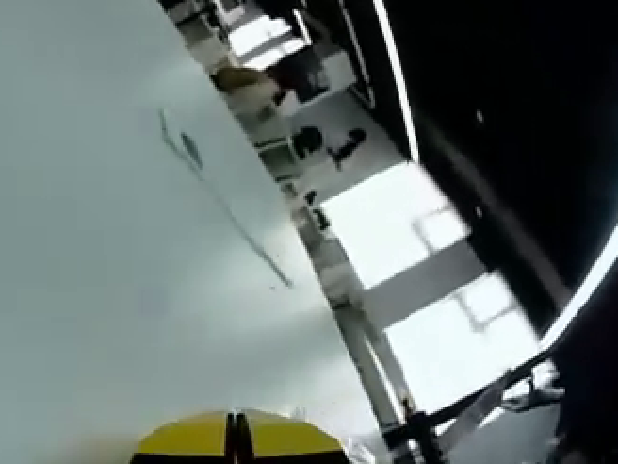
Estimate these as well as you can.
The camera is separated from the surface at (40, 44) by 154 millimetres.
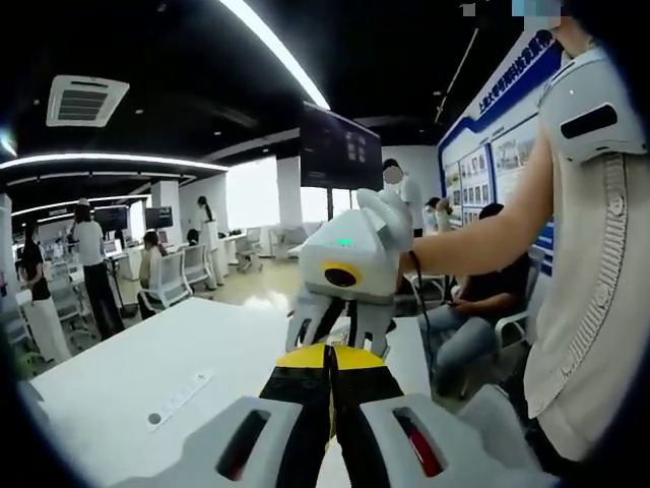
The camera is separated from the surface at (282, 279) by 3815 millimetres.
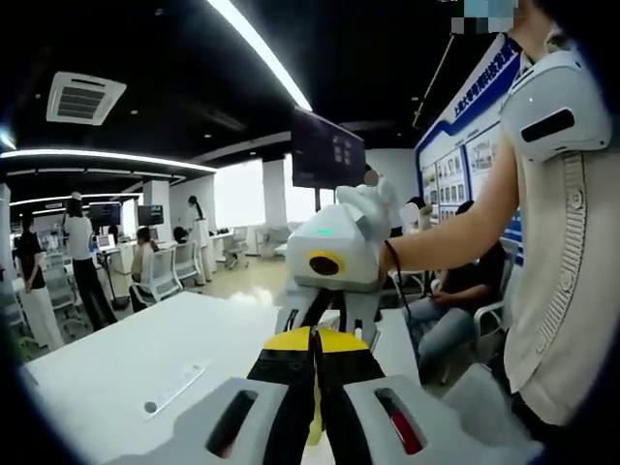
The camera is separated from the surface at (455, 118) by 1865 millimetres.
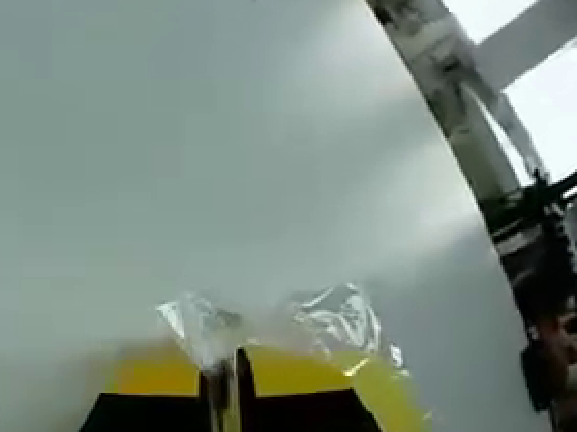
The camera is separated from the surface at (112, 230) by 138 millimetres.
